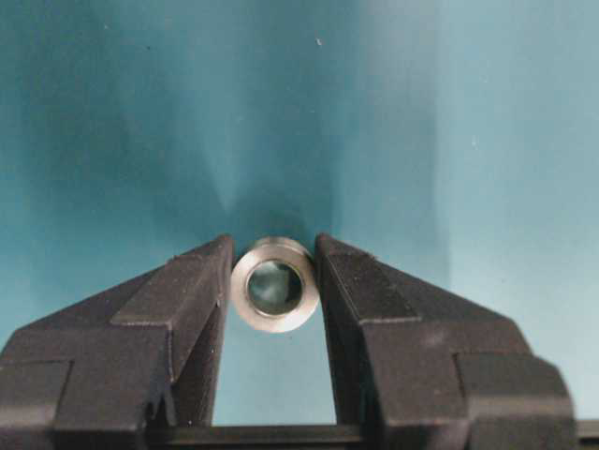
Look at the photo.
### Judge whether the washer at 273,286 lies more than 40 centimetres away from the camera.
No.

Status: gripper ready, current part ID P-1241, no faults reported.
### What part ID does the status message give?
The part ID is P-1241.

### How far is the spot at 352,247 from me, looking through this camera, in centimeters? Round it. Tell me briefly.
It's about 15 centimetres away.

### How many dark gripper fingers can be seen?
There are two dark gripper fingers.

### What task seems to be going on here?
The gripper seems to be picking up or placing a small, shiny ring-shaped part.

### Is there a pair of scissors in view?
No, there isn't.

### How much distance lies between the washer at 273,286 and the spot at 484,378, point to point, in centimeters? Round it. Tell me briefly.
The distance is about 8 centimetres.

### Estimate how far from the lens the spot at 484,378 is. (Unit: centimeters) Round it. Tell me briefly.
About 8 centimetres from the camera.

